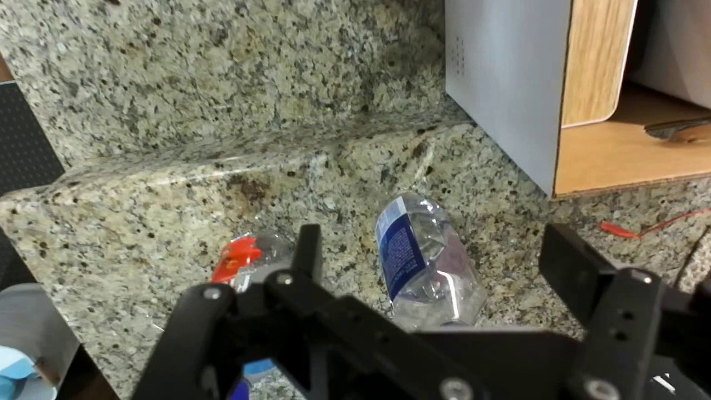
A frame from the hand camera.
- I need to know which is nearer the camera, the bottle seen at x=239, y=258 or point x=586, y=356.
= point x=586, y=356
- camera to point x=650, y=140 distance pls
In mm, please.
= 285
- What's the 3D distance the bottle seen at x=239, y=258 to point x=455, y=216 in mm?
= 216
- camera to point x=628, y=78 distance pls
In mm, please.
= 374
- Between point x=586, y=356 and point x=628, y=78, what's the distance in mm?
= 387
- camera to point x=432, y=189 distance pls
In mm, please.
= 401
